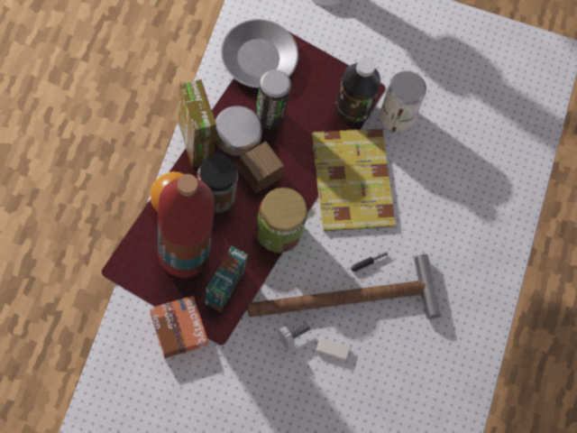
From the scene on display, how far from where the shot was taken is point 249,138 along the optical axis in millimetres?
2391

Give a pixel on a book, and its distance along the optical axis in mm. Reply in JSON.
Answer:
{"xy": [352, 179], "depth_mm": 2408}

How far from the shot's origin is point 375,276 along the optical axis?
2.356 meters

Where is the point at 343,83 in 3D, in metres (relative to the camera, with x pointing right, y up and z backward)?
(0.095, 0.232, -2.363)

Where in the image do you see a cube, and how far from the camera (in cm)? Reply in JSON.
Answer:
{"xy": [261, 167], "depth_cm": 235.1}

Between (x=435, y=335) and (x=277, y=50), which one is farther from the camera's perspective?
(x=277, y=50)

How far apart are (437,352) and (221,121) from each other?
1.817 ft

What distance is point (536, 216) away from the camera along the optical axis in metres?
2.425

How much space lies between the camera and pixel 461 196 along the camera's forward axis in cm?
242.6

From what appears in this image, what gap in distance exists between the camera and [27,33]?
3313 millimetres

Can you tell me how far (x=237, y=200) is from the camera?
2383 mm

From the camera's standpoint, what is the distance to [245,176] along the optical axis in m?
2.388

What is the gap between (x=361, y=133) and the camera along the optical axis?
244.3 cm

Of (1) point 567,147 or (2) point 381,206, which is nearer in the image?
(2) point 381,206

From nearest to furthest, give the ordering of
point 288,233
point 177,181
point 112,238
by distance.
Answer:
point 177,181
point 288,233
point 112,238

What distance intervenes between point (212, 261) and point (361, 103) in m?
0.379

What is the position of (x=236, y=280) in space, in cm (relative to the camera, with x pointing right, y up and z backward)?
(-8.8, -10.8, -229.4)

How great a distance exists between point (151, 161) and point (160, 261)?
93.1 cm

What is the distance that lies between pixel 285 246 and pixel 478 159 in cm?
40.5
